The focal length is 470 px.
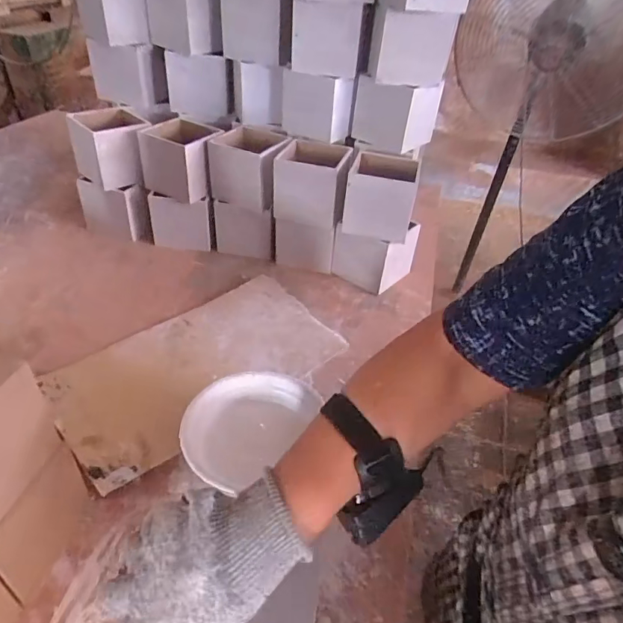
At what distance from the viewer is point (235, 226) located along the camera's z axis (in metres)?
0.892

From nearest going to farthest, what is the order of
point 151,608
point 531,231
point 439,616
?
point 151,608, point 439,616, point 531,231

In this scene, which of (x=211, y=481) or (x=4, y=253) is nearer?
(x=211, y=481)

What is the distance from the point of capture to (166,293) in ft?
2.738

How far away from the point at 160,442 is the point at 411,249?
1.801 feet

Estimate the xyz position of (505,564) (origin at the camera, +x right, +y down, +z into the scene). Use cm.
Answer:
(12.9, 16.8, 31.0)

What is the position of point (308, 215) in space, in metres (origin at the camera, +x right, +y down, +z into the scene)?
(-0.005, -0.171, 0.830)

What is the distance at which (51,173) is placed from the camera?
1.098 m

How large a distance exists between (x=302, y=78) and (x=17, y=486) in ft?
2.335

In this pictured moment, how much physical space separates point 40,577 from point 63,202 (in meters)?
0.849

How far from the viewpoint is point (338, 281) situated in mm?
876

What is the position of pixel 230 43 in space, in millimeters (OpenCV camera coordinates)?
(-144, -475, 827)

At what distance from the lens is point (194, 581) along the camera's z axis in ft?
0.954

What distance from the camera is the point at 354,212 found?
0.762m

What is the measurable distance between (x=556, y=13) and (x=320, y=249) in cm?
93.1

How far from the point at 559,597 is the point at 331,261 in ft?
2.246

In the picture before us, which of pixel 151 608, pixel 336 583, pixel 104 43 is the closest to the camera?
pixel 151 608

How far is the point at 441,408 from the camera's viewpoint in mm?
344

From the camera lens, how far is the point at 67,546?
482mm

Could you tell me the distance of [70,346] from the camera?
692mm

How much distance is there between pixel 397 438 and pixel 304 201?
551mm

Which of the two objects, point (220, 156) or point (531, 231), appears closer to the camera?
point (220, 156)

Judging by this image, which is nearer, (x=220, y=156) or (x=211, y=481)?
(x=211, y=481)
